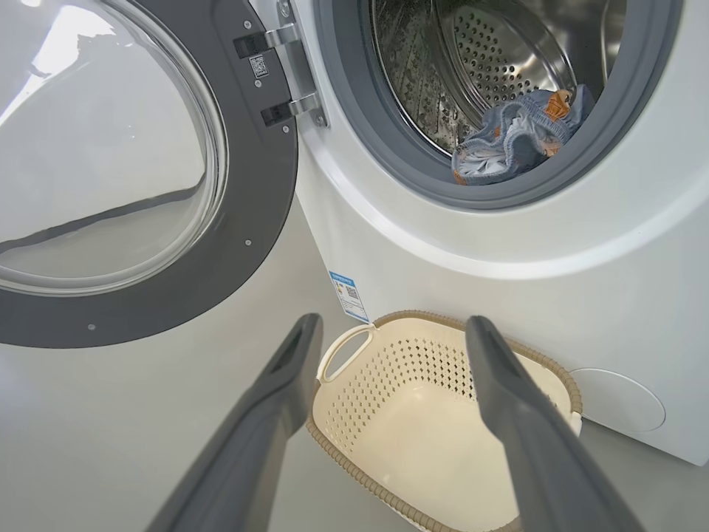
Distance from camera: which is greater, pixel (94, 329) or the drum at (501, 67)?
the drum at (501, 67)
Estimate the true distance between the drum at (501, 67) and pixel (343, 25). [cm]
29.2 centimeters
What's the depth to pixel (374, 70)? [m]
0.413 meters
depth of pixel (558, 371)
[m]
0.358 meters
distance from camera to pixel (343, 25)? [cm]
36.9 centimeters
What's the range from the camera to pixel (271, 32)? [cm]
38.2 centimeters
